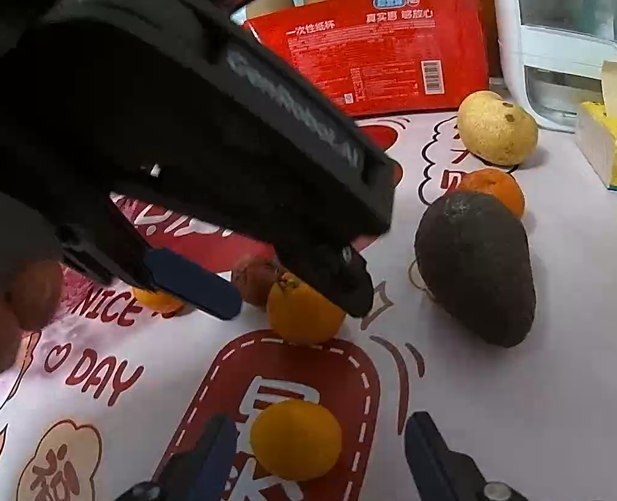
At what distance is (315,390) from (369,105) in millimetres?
353

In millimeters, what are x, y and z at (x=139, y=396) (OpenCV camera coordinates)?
(-97, 79, 184)

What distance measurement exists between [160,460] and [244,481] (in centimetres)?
4.8

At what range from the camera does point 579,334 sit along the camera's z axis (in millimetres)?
146

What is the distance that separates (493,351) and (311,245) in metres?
0.109

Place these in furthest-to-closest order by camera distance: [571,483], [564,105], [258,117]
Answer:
[564,105], [571,483], [258,117]

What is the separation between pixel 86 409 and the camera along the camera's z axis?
0.606 ft

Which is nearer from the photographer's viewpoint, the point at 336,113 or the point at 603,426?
the point at 336,113

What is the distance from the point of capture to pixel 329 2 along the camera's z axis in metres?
0.350

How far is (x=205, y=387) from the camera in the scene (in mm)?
179

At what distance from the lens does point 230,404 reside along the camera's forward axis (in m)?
0.167

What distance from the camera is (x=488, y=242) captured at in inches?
5.72

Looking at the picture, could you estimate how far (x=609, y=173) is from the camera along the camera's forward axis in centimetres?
22.4

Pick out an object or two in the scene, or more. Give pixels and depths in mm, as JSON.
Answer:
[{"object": "smaller tangerine", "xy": [296, 439], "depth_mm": 118}]

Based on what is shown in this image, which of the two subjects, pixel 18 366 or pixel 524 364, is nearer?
pixel 524 364

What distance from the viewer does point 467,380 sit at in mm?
146

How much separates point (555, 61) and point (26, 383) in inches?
21.31

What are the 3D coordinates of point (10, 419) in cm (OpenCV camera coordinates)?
(-23.1, 11.3, 19.4)
